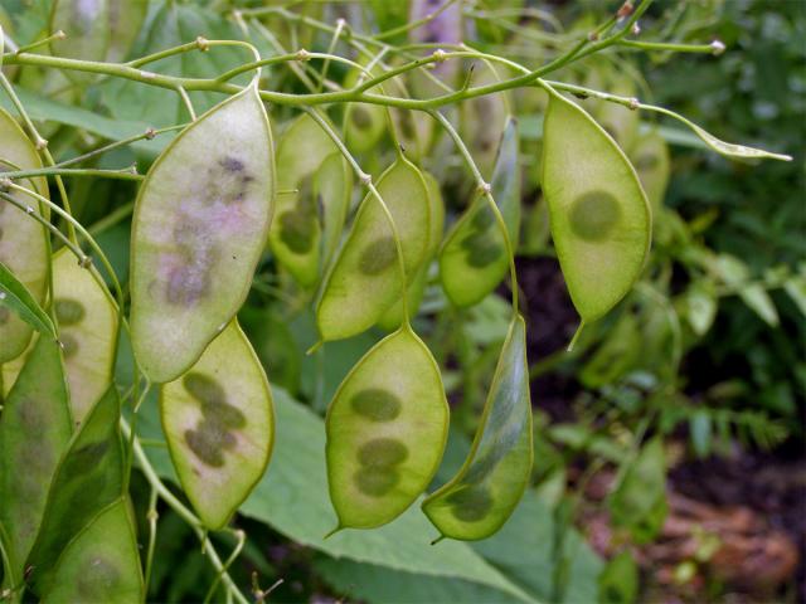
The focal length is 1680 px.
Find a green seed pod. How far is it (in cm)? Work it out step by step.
Location: (199, 234)
Edges: (154, 380), (247, 88)
Span in the image = √((247 − 154)² + (380 − 88)²) = 306 px
Real span ≈ 5.3 cm
Distance = focal length × real span ÷ span in the image = 1680 × 5.3 ÷ 306 = 29.1 cm
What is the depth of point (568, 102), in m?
0.31
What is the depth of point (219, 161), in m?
0.29
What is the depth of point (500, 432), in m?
0.32
